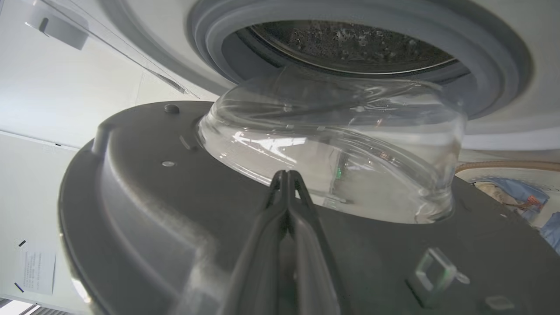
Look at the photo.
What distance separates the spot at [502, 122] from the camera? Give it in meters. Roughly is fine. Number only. 0.22
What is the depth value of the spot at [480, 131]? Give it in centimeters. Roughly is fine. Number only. 26
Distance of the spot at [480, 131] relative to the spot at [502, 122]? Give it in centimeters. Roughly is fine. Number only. 4
